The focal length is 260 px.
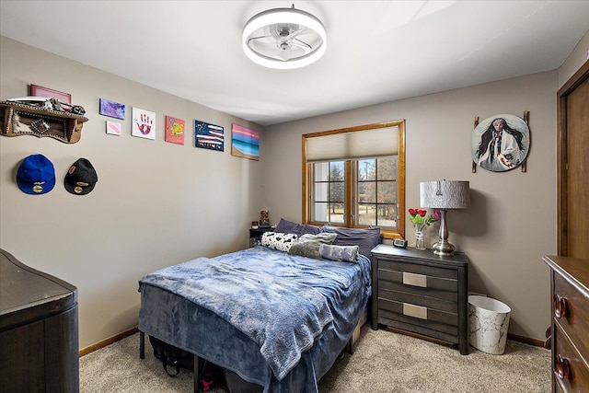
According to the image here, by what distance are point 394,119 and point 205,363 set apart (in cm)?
309

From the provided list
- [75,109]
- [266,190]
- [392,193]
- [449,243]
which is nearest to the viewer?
[75,109]

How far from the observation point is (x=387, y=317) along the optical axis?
2596mm

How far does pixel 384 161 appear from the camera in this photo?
3.26 metres

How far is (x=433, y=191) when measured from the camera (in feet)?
8.33

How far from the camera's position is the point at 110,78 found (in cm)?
244

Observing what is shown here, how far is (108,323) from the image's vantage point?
2.41 metres

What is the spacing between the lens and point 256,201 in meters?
4.14

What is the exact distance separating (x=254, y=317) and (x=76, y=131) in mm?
2155

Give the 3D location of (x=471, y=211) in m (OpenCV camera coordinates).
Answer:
(1.83, 0.15, 2.66)

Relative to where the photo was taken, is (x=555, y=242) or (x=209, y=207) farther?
(x=209, y=207)

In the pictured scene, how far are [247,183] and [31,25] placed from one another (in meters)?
2.63

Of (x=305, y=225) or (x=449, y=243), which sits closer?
(x=449, y=243)

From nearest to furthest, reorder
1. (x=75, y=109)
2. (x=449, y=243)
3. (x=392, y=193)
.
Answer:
(x=75, y=109) → (x=449, y=243) → (x=392, y=193)

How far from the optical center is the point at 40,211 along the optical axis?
2.04 metres

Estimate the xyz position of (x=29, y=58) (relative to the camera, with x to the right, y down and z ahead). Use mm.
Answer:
(-2049, -1069, 1991)

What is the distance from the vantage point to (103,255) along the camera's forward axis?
2395mm

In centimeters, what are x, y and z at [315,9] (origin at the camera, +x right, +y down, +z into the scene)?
(13, -117, 161)

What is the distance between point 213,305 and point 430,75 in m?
2.71

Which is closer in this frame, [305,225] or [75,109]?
[75,109]

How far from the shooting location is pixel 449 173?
2.79m

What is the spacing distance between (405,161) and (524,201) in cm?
115

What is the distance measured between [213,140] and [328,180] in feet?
5.51
